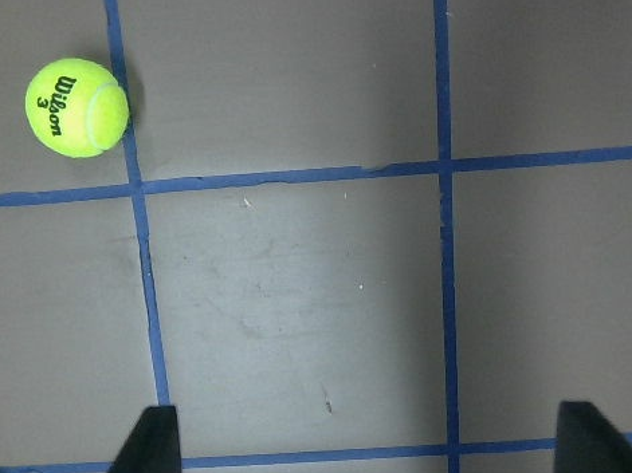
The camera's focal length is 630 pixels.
Q: what depth is the spot at (230,102) at
Measure in centimeters. No need to be exact.
A: Roughly 47 cm
Q: Say the depth of the spot at (423,75). Measure in centimeters. No need to be exact.
A: Roughly 47 cm
Q: What's the depth of the spot at (165,393) in this frame, in centimeters? No need to be exact.
A: Roughly 52 cm
Q: How far do you reckon the spot at (511,324) is from the spot at (165,393), in centimeters? No need to be exact.
A: Roughly 29 cm
